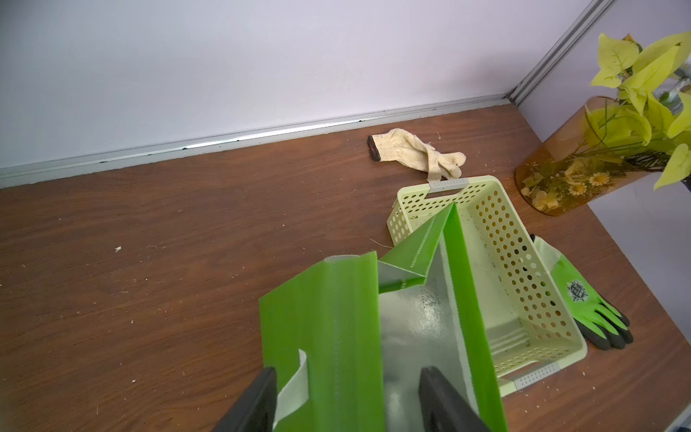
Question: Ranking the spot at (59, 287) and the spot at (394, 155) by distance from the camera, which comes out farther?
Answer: spot at (394, 155)

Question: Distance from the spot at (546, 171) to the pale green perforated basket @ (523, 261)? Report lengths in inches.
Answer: 8.8

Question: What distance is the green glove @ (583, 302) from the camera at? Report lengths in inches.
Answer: 18.0

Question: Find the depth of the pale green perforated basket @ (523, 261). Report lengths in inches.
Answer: 16.5

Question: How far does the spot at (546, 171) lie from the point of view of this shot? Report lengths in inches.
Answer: 20.1

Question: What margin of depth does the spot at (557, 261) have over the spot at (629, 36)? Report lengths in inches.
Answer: 5.2

